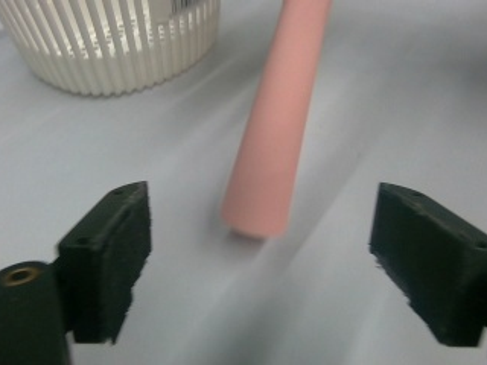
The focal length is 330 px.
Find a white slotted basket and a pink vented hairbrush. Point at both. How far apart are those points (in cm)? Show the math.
White slotted basket: at (104, 47), depth ≈ 19.0 cm
Pink vented hairbrush: at (256, 206), depth ≈ 14.0 cm
Offset across the image ≈ 12.2 cm
Depth offset = 19.0 − 14.0 = 5.0 cm
Straight-line distance = √(offset across the image² + depth offset²) = √(12.2² + 5.0²) = 13.2 cm
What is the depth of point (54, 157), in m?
0.19
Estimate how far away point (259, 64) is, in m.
0.26
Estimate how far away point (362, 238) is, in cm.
16.9
